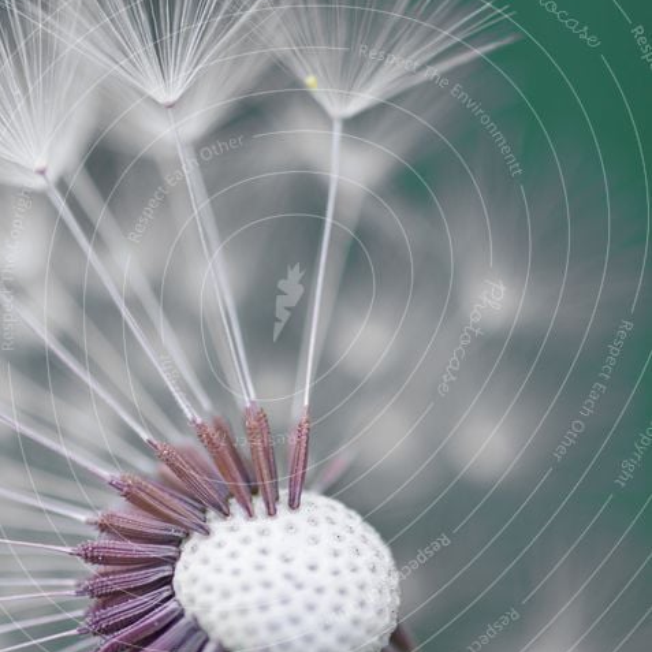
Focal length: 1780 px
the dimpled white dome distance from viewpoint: 0.058 m
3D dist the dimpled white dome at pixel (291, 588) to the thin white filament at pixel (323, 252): 0.014 m
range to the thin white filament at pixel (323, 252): 0.066 m
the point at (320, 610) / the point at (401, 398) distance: 0.011 m
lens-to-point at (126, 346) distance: 0.067 m
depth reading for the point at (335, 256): 0.066 m
